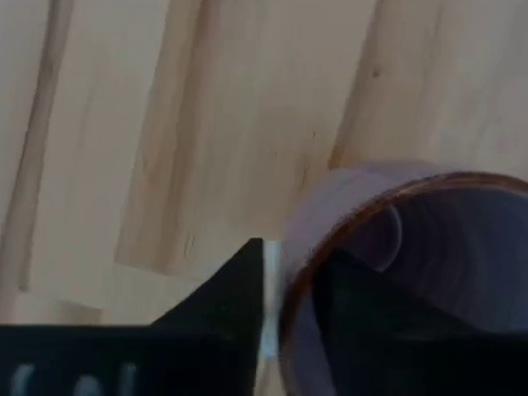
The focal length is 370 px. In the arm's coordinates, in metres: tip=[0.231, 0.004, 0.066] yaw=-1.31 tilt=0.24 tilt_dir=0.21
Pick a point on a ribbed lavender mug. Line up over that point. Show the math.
Ribbed lavender mug: pixel (470, 236)
Going straight down, the gripper lands at: (292, 258)
Gap right in the picture ≈ 0.067 m
Gap up in the picture ≈ 0.001 m
Picture right, in the arm's axes = (cos(yaw), sin(yaw)) = (cos(-1.31), sin(-1.31)) = (0.258, -0.966)
Picture up, in the arm's axes = (-sin(yaw), cos(yaw)) = (0.966, 0.258)
Move = gap right · picture right + gap up · picture up = 0.067 · (0.258, -0.966) + 0.001 · (0.966, 0.258) = (0.018, -0.064) m
Target = tip + move = (0.231, 0.004) + (0.018, -0.064) = (0.249, -0.060) m
Distance to move = √(0.018² + (-0.064)²) = 0.066 m
Already lined up (within 0.02 m)? 0.066 ≥ 0.02, so no
